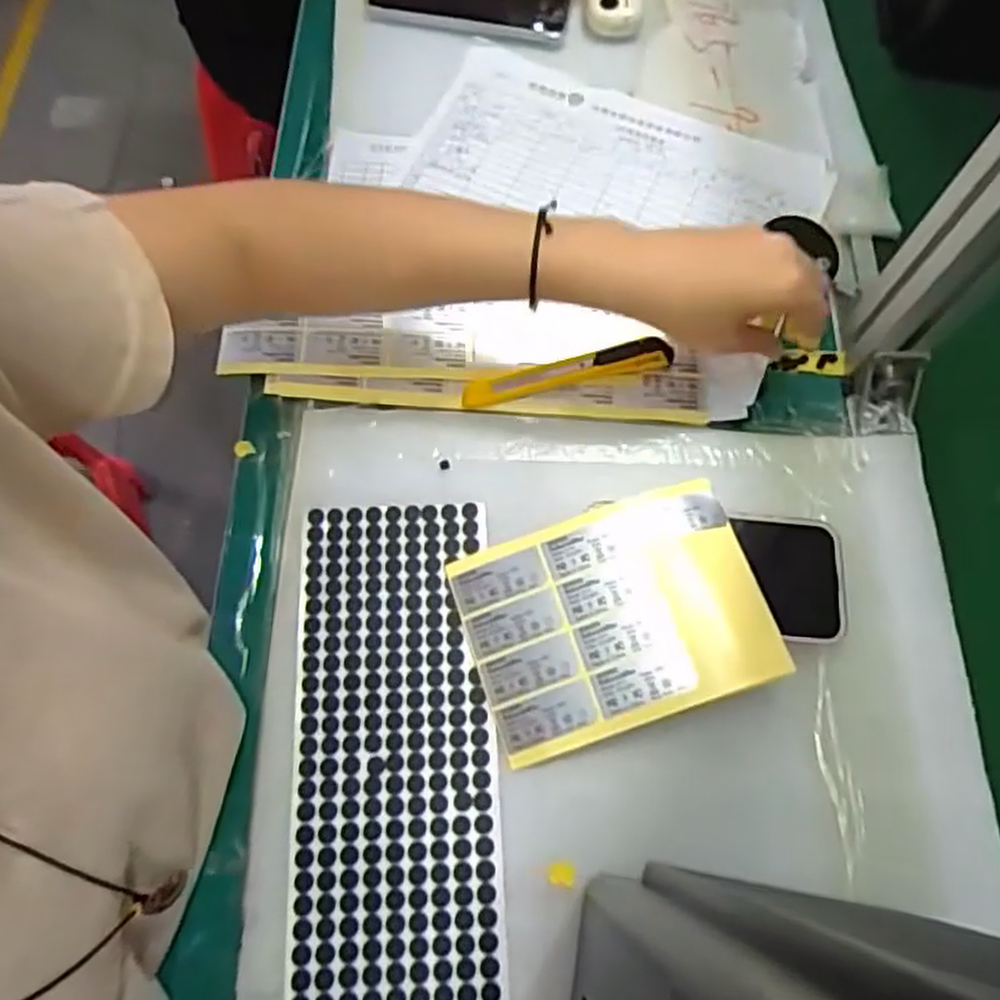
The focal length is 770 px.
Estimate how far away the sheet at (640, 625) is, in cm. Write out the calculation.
Opposite edges: (476, 671), (752, 572)
Actual size across the view ≈ 16.3 cm
Apparent size = √((752 − 476)² + (671 − 572)²) = 293 px
Depth = focal length × actual size / apparent size = 770 × 16.3 / 293 = 42.8 cm
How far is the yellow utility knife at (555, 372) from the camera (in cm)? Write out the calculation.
Opposite edges: (462, 395), (673, 350)
Actual size across the view ≈ 14.2 cm
Apparent size = √((673 − 462)² + (395 − 350)²) = 216 px
Depth = focal length × actual size / apparent size = 770 × 14.2 / 216 = 50.6 cm
